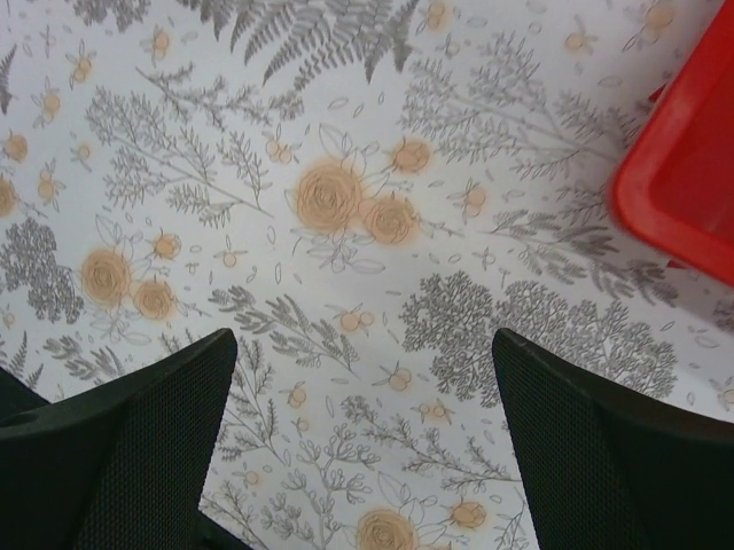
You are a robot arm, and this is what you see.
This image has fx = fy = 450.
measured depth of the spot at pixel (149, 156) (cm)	30.1
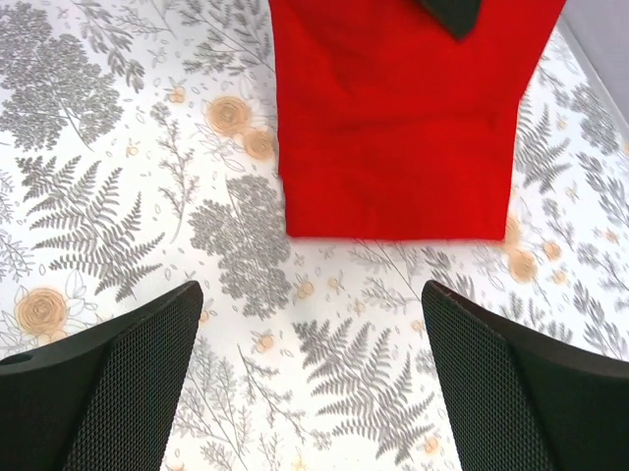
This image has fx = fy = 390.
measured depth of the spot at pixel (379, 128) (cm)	32.2
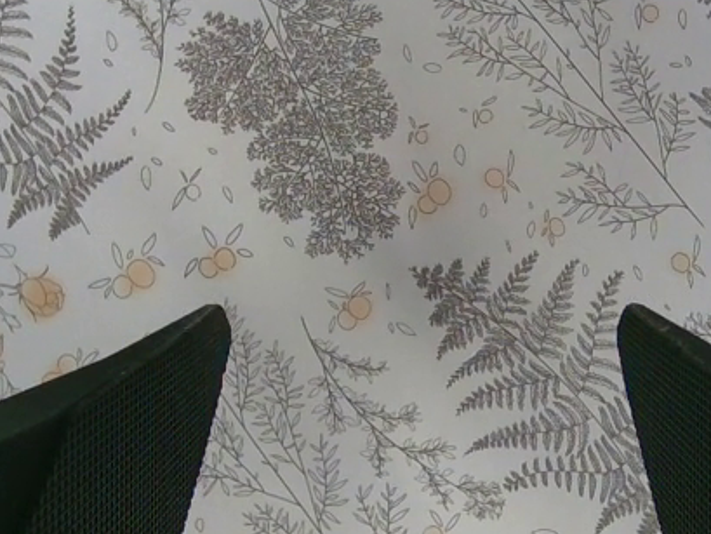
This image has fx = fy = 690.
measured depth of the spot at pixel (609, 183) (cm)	28.1
